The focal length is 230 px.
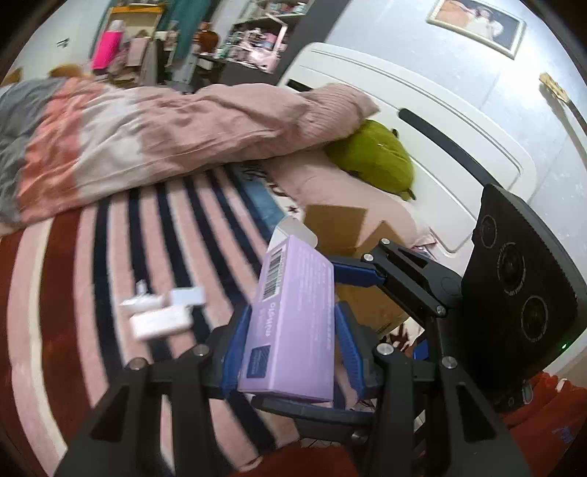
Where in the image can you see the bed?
[66,294]

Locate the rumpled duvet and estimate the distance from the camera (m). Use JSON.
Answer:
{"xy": [154, 136], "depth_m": 0.367}

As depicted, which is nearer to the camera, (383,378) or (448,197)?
(383,378)

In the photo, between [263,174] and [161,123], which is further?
[263,174]

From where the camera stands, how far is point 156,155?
1.257ft

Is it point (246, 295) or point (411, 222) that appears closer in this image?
point (246, 295)

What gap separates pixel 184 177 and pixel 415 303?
0.56 m

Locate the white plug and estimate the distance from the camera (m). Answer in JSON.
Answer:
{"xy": [141, 301], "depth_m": 0.246}

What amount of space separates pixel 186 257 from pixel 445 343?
37.3 cm

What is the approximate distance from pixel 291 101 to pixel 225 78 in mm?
996

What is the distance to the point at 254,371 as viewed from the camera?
0.08m

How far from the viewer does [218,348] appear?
0.08m

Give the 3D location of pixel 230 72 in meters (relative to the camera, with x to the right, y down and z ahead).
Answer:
(-0.381, -1.091, 1.038)

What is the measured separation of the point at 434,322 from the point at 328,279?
0.07m

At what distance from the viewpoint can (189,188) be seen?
486mm

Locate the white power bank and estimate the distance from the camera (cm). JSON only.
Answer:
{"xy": [161, 323], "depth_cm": 23.5}

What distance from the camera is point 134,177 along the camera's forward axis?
36.2 centimetres

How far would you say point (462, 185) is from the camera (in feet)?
2.00

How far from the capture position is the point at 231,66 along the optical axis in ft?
3.33

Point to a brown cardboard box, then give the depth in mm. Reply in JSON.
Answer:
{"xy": [338, 228], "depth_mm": 343}

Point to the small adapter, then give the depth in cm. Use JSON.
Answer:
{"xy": [187, 295], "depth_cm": 29.6}

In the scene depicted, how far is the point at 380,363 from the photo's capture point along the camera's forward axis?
0.07 m

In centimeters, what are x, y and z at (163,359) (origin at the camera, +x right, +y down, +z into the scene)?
(-16.5, 14.2, 22.9)
